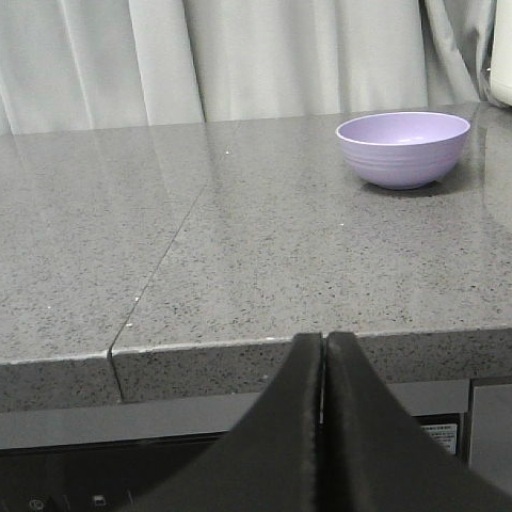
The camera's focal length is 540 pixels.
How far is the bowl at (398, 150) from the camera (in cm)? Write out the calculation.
Physical size ~ 11.3 cm
Edges: (342, 150), (461, 150)
Size in the image = 461 - 342 = 119 px
Depth = focal length * physical size / size in the image = 540 * 11.3 / 119 = 51.3 cm
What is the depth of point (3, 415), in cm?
35.8
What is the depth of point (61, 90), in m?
0.903
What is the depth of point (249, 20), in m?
0.865
